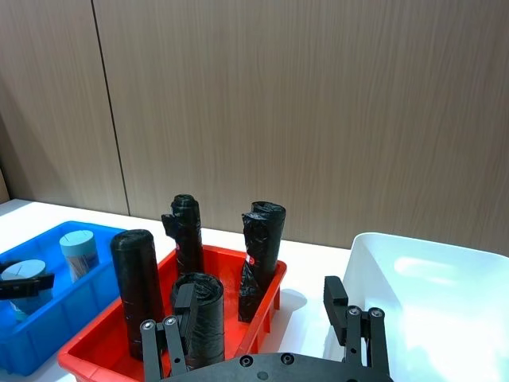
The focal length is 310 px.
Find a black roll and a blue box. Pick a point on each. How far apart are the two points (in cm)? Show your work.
Black roll: pixel (133, 252), depth: about 32.8 cm
Blue box: pixel (29, 341), depth: about 35.3 cm
Offset in the image plane: about 16.7 cm
Depth offset = 35.3 - 32.8 = 2.5 cm
Total distance = sqrt(offset in the image plane^2 + depth offset^2) = sqrt(16.7^2 + 2.5^2) = 16.9 cm
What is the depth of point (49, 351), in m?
0.380
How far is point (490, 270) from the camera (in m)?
0.389
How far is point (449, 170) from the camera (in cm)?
51.0
